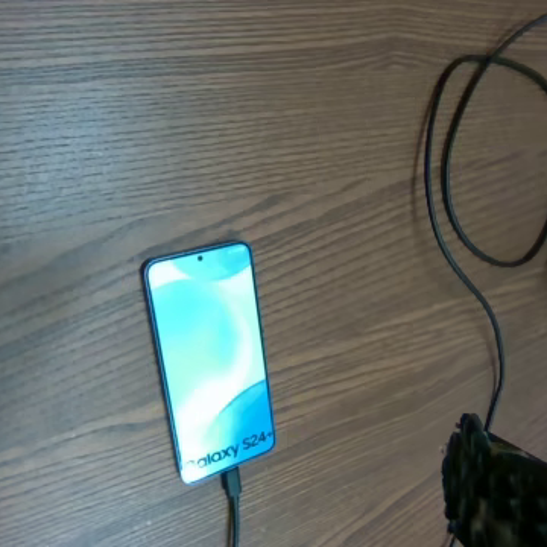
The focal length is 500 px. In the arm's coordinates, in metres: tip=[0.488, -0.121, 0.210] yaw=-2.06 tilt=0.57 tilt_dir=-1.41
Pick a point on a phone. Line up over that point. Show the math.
Phone: at (199, 281)
Spot straight below the gripper: (48, 291)
Error right in the image ≈ 0.092 m
Error up in the image ≈ 0.002 m
Image right, in the arm's axes = (cos(yaw), sin(yaw)) = (cos(-2.06), sin(-2.06)) = (-0.470, -0.883)
Image up, in the arm's axes = (-sin(yaw), cos(yaw)) = (0.883, -0.470)
Move = error right × image right + error up × image up = 0.092 × (-0.470, -0.883) + 0.002 × (0.883, -0.470) = (-0.041, -0.082) m
New position = tip + move = (0.488, -0.121) + (-0.041, -0.082) = (0.447, -0.203) m
Distance to move = √((-0.041)² + (-0.082)²) = 0.092 m
Lined up before the move (within 0.02 m)? 0.092 ≥ 0.02, so no
